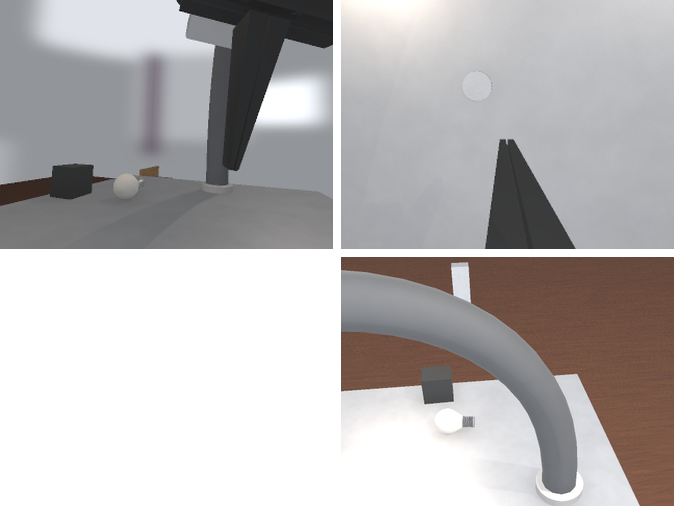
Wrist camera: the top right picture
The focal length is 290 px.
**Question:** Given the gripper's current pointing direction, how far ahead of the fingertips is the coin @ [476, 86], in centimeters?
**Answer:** 11.2 cm ahead.

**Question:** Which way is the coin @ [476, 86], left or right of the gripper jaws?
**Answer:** Should be left.

